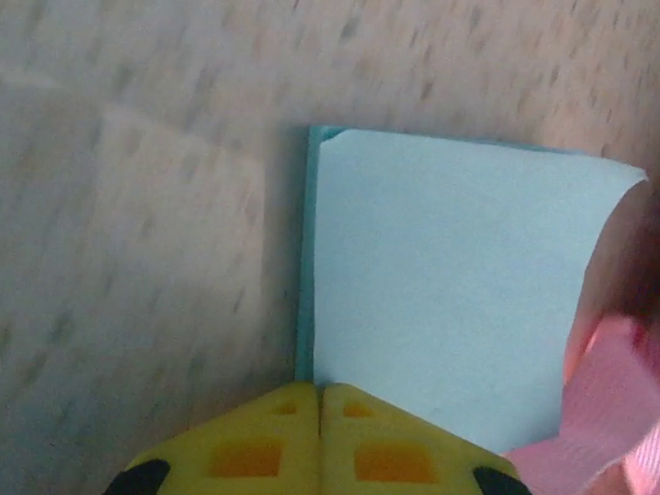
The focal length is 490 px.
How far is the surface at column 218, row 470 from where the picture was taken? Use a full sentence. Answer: Relative to the camera, the surface at column 218, row 470 sits at a depth of 6.9 cm.
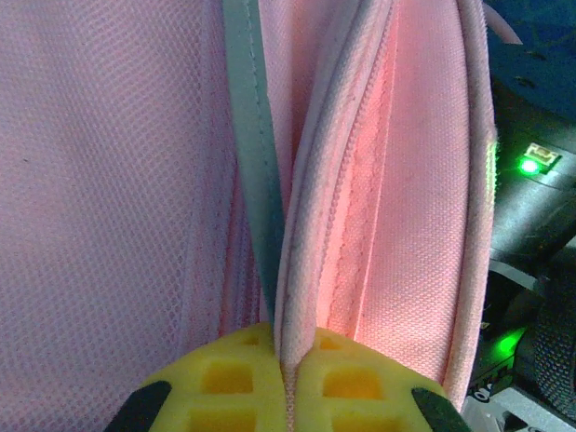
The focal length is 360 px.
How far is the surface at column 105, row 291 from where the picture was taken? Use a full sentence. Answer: Relative to the camera, the surface at column 105, row 291 sits at a depth of 10.5 cm.
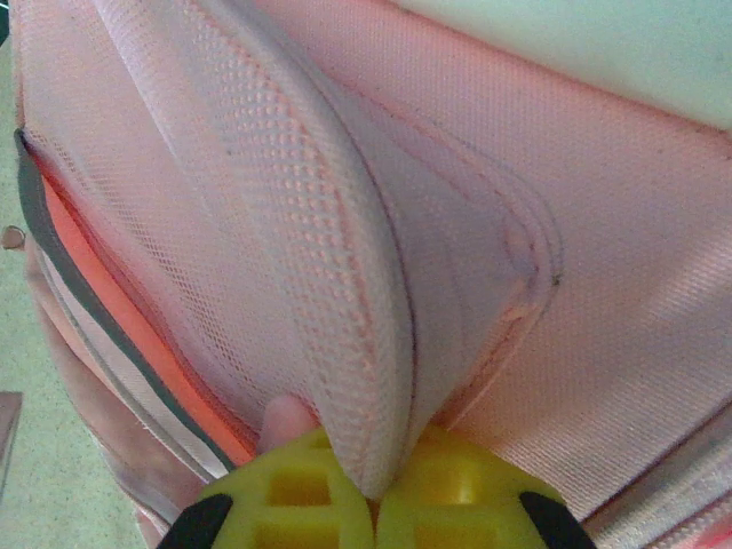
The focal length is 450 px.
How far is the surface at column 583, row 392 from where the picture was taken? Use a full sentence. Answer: Relative to the camera, the surface at column 583, row 392 sits at a depth of 8.9 cm.
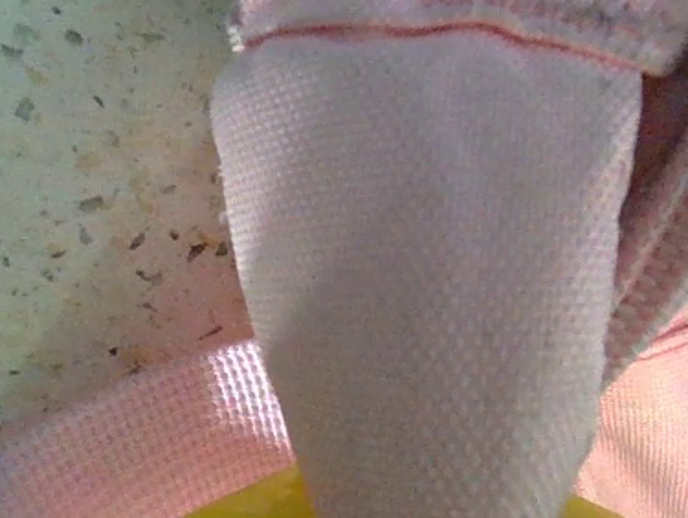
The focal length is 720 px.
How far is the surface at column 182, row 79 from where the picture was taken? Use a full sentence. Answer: Relative to the camera, the surface at column 182, row 79 sits at a depth of 9.5 cm.
